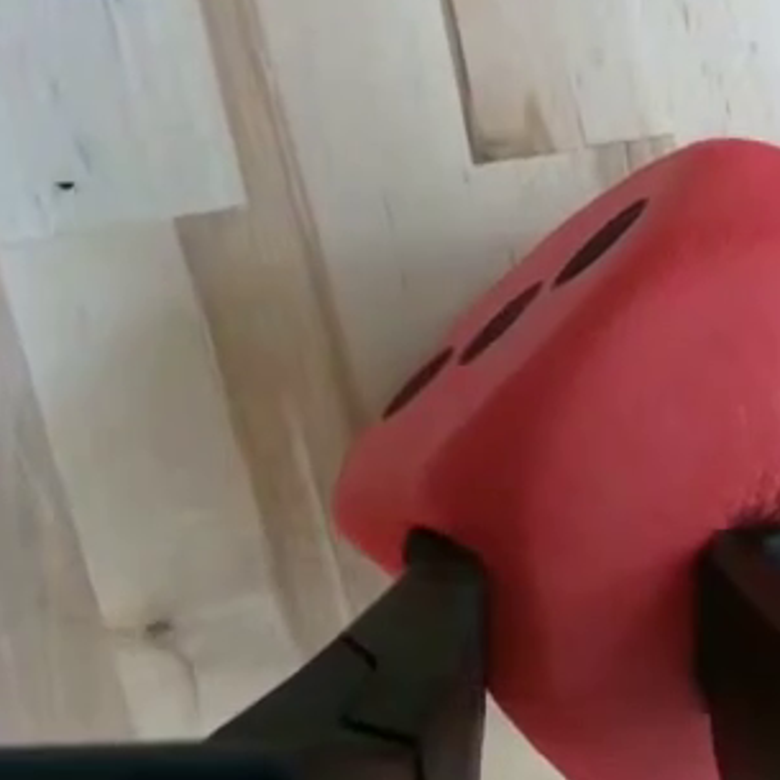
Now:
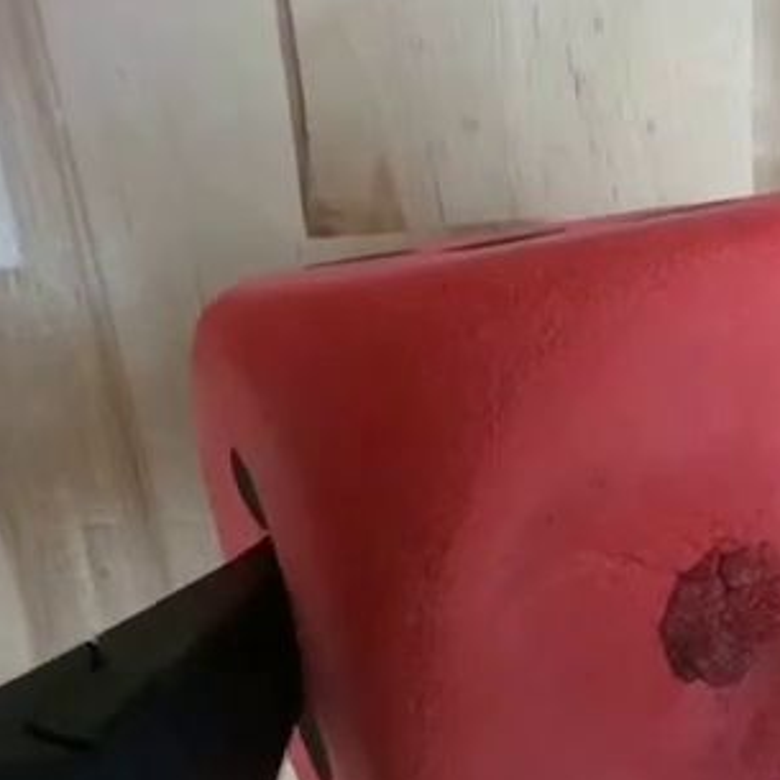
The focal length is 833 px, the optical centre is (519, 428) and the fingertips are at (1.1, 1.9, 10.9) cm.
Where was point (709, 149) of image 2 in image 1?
out of view
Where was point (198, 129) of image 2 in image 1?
[379, 78]
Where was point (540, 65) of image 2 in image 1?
[653, 2]
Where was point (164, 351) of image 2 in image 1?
[365, 271]
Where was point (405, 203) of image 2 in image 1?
[552, 129]
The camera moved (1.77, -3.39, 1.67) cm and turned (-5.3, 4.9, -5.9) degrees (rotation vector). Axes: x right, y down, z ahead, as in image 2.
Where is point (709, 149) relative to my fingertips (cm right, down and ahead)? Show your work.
Same point in image 1: out of view, so can't triangulate
Estimated depth ≈ 14.6 cm
Right of the camera = (x − centre x) × depth ÷ focal length = (709 − 519) × 14.6 ÷ 833 = 3.3 cm
Down from the camera = (y − centre y) × depth ÷ focal length = (149 − 428) × 14.6 ÷ 833 = -4.9 cm
Offset = (right, down, depth) − fingertips = (3.3, -4.9, 14.6) − (1.1, 1.9, 10.9) = (2.2, -6.8, 3.7) cm
Between the fingers? no
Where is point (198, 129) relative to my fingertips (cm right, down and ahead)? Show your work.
Same point in image 1: (379, 78)
Lens distortion: small
Without the rotation = (379, 78) rotated by (5.3, -4.9, 5.9) degrees = (340, -41)
Parallax in y = -41 − 129 = -170 px
Pixels from centre = -41 − 428 = -469 px
Depth = (focal length × move down − pixels from centre × move ahead) ÷ parallax = (833 × (-3.39) − (-469) × 1.67) ÷ (-170) = (-2823.87 − (-783.23)) ÷ (-170) = -2040.64 ÷ (-170) = 12.0 cm
Right of the camera = (x − centre x) × depth ÷ focal length = (198 − 519) × 12.0 ÷ 833 = -4.6 cm
Down from the camera = (y − centre y) × depth ÷ focal length = (129 − 428) × 12.0 ÷ 833 = -4.3 cm
Offset = (right, down, depth) − fingertips = (-4.6, -4.3, 12.0) − (1.1, 1.9, 10.9) = (-5.7, -6.2, 1.1) cm
Between the fingers? no
